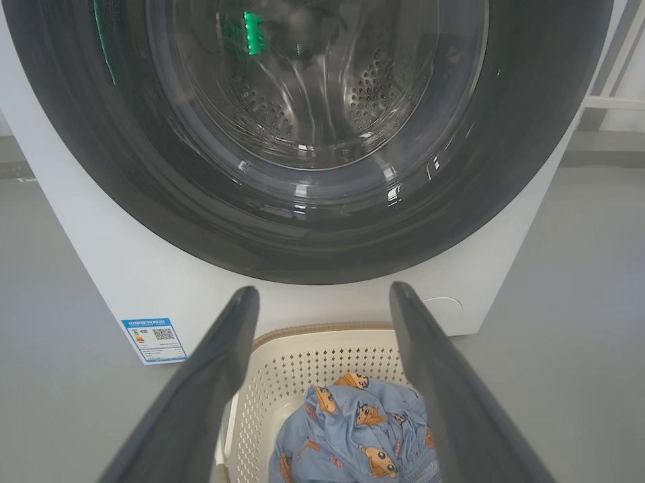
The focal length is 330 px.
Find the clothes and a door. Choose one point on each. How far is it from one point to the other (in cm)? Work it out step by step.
Clothes: at (355, 429), depth ≈ 38.8 cm
Door: at (306, 222), depth ≈ 38.1 cm
Offset across the image ≈ 25.1 cm
Depth offset = 38.8 - 38.1 = 0.7 cm
Distance = sqrt(offset across the image^2 + depth offset^2) = sqrt(25.1^2 + 0.7^2) = 25.1 cm
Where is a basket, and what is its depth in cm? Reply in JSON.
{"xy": [300, 365], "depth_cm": 48.8}
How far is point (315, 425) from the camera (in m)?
0.41
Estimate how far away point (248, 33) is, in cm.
31.0
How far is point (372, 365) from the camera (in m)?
0.50
